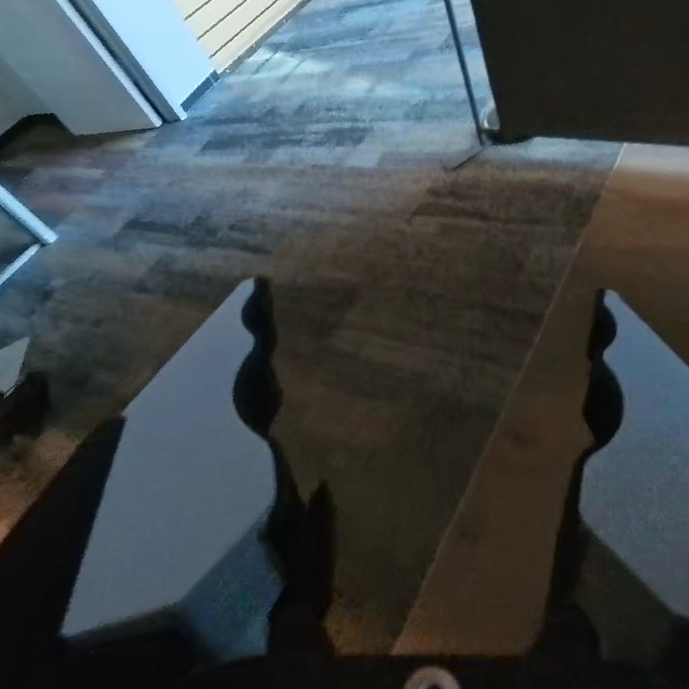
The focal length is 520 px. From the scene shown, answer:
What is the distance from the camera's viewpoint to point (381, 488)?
1.10 metres

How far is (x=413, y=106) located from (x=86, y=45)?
1816 millimetres

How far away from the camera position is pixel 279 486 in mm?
79

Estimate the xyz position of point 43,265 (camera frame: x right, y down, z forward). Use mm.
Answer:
(-1306, -353, 2594)

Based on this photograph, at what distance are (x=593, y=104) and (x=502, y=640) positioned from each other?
128.5cm

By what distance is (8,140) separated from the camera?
167.95 inches

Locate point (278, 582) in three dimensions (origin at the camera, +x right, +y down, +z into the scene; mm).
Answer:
(-8, 34, 76)

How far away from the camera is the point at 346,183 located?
74.88 inches

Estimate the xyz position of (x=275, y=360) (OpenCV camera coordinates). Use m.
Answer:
(-0.173, 0.047, 1.499)

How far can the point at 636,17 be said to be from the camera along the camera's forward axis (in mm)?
1058

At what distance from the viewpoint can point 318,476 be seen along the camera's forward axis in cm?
119.3

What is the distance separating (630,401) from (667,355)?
0.063ft

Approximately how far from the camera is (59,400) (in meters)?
1.85

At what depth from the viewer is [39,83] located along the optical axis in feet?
11.06

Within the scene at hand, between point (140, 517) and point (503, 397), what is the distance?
1.08m

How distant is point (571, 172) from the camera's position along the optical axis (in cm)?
141.7
